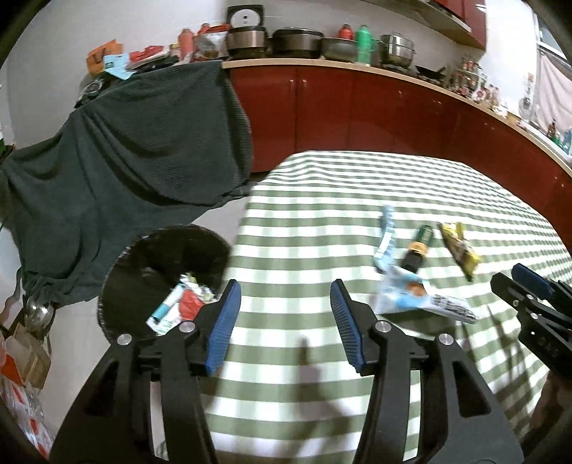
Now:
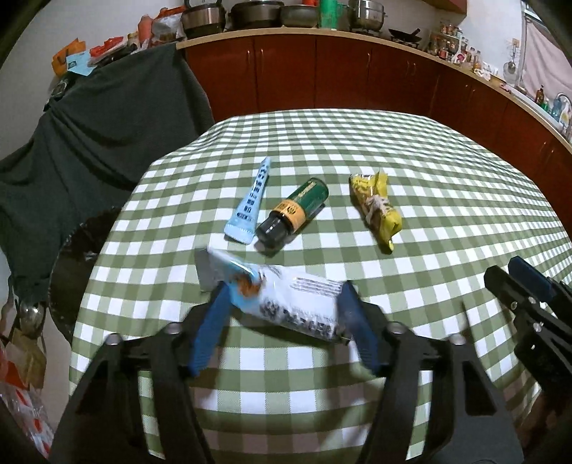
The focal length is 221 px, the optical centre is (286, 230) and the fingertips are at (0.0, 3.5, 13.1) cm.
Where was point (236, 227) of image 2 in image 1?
[382, 262]
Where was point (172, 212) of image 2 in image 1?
[309, 243]
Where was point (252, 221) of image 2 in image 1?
[391, 257]
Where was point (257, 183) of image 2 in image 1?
[389, 225]
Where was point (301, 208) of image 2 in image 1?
[427, 248]
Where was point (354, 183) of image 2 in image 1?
[445, 230]
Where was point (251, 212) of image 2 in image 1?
[391, 250]
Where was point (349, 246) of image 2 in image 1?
[450, 276]
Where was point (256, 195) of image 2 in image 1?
[392, 236]
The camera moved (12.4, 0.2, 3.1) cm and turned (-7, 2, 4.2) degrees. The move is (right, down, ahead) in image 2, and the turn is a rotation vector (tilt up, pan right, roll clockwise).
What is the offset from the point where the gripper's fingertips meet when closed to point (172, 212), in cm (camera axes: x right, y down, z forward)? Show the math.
Same point in image 1: (309, 243)
Lens distortion: too large to triangulate
Estimated depth ≈ 18.9 cm
Right of the camera ≈ -10.7 cm
Down from the camera ≈ -1.8 cm
From the fingertips = (right, down, depth) - fingertips = (-10.7, -1.8, 18.9) - (0.0, 3.5, 13.1) = (-10.7, -5.3, 5.8) cm
Would the fingertips close on that exact spot? no
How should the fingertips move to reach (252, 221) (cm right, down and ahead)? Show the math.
Same point in image 1: (391, 257)
Lens distortion: too large to triangulate
Estimated depth ≈ 17.1 cm
Right of the camera = (x - centre x) * depth / focal length = (252 - 286) * 17.1 / 221 = -2.6 cm
Down from the camera = (y - centre y) * depth / focal length = (221 - 230) * 17.1 / 221 = -0.7 cm
From the fingertips = (right, down, depth) - fingertips = (-2.6, -0.7, 17.1) - (0.0, 3.5, 13.1) = (-2.6, -4.2, 4.0) cm
Would the fingertips close on that exact spot? no
